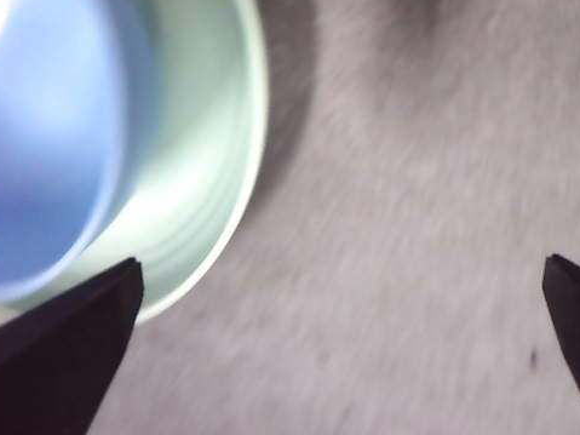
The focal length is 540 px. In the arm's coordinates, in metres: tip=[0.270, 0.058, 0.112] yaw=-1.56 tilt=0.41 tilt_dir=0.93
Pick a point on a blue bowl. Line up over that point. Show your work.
Blue bowl: pixel (17, 96)
Going straight down, the gripper lands at: (417, 195)
Offset right in the image: about -0.171 m
Offset up in the image: about 0.033 m
Image right, in the arm's axes = (cos(yaw), sin(yaw)) = (cos(-1.56), sin(-1.56)) = (0.011, -1.000)
Image up, in the arm's axes = (-sin(yaw), cos(yaw)) = (1.000, 0.011)
Move = offset right * image right + offset up * image up = -0.171 * (0.011, -1.000) + 0.033 * (1.000, 0.011) = (0.031, 0.171) m
New position = tip + move = (0.270, 0.058) + (0.031, 0.171) = (0.301, 0.229) m
Length of the move = sqrt(0.031^2 + 0.171^2) = 0.174 m
Lined up already (within 0.02 m)? 0.174 >= 0.02, so no
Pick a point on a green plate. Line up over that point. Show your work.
Green plate: pixel (206, 96)
Going straight down, the gripper lands at: (417, 195)
Offset right in the image: about -0.085 m
Offset up in the image: about 0.035 m
Image right, in the arm's axes = (cos(yaw), sin(yaw)) = (cos(-1.56), sin(-1.56)) = (0.011, -1.000)
Image up, in the arm's axes = (-sin(yaw), cos(yaw)) = (1.000, 0.011)
Move = offset right * image right + offset up * image up = -0.085 * (0.011, -1.000) + 0.035 * (1.000, 0.011) = (0.034, 0.085) m
New position = tip + move = (0.270, 0.058) + (0.034, 0.085) = (0.304, 0.143) m
Length of the move = sqrt(0.034^2 + 0.085^2) = 0.092 m
Lined up already (within 0.02 m)? 0.092 >= 0.02, so no
